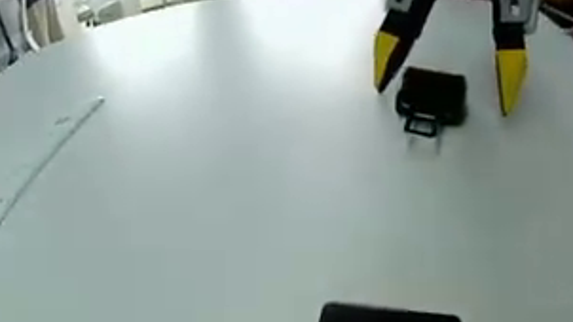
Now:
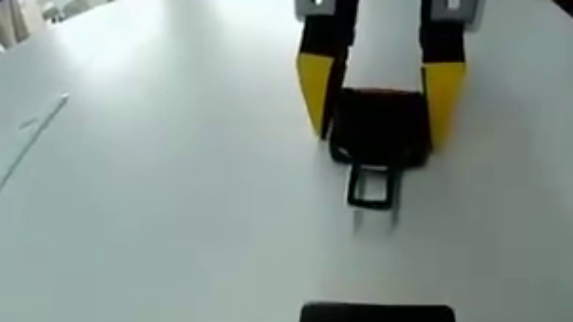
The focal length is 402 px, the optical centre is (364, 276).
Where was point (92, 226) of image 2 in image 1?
[124, 221]
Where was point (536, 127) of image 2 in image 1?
[547, 158]
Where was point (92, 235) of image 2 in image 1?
[123, 229]
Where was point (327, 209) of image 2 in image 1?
[347, 222]
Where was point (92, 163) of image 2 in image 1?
[126, 164]
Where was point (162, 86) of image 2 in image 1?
[197, 98]
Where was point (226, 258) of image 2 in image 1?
[251, 259]
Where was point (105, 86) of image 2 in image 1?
[141, 93]
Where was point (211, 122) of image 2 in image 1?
[243, 135]
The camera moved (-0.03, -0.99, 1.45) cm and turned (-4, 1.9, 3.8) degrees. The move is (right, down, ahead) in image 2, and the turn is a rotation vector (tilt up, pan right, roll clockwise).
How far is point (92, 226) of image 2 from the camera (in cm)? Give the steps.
In image 1: (124, 221)
Lens distortion: too large to triangulate
Depth by eye ≈ 19.5 cm
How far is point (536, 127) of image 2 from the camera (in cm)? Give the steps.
In image 1: (547, 158)
Lens distortion: too large to triangulate
Depth by eye ≈ 24.3 cm
